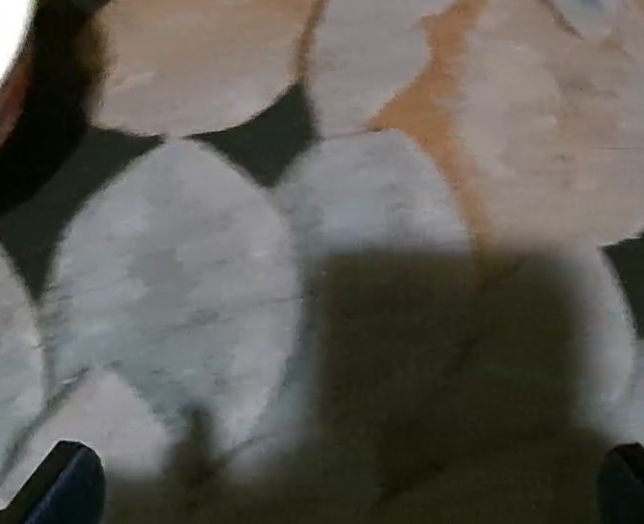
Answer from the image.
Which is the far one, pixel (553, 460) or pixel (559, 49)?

Pixel (559, 49)

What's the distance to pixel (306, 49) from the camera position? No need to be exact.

21 centimeters

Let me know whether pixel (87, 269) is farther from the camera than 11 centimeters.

Yes

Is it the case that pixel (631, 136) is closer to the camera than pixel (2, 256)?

No

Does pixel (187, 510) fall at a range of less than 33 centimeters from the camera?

Yes

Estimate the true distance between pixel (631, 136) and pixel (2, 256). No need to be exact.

24 centimeters

